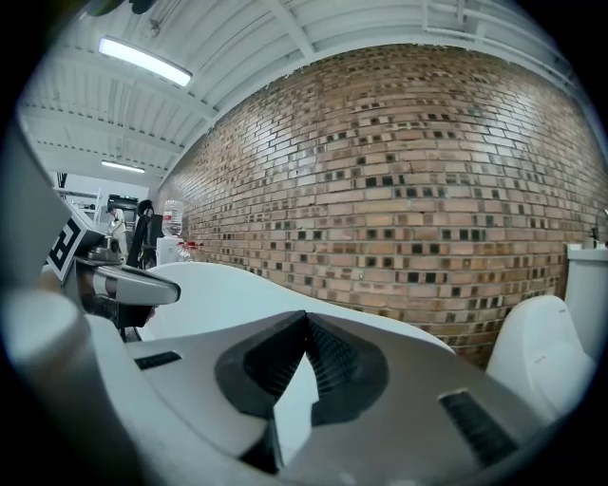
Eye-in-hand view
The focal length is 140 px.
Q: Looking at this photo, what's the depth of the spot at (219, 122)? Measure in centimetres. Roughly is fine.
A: 134
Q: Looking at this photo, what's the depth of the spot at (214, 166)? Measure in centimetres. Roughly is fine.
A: 125
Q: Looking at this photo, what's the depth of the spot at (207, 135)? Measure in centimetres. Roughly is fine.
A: 149
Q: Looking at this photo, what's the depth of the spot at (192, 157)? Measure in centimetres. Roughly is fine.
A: 169
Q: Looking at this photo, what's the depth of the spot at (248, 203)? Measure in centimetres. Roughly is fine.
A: 95
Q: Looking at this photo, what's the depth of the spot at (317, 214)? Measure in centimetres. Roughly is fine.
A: 70
